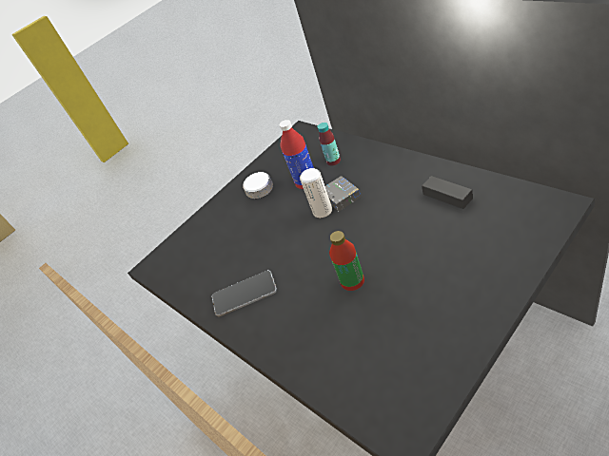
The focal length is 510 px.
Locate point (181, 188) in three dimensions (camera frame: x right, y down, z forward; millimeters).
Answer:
(-699, -224, 2908)

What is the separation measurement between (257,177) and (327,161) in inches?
8.35

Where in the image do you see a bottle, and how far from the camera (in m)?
(345, 262), 1.099 m

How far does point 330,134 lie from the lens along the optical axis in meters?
1.442

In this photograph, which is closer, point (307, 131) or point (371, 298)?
point (371, 298)

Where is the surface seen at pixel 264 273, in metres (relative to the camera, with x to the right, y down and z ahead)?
(-0.100, 0.112, 1.270)

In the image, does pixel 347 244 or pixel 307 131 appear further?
pixel 307 131

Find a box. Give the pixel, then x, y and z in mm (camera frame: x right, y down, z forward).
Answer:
(342, 193), at (100, -92, 1362)

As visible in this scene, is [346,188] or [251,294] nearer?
[251,294]

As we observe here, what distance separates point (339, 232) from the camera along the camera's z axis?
108.7cm

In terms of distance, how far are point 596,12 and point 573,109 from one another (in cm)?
23.8

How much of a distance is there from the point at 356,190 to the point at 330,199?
0.237 ft

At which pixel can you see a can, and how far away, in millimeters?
(316, 193), 1296 millimeters

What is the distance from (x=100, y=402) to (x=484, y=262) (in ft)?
5.343

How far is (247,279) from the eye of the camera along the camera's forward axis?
1269 mm

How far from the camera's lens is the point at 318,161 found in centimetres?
153.7

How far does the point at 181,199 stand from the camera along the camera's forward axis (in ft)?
9.287

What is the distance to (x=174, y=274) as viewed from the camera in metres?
1.371

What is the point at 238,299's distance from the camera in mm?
1232

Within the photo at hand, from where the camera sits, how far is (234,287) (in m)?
1.264
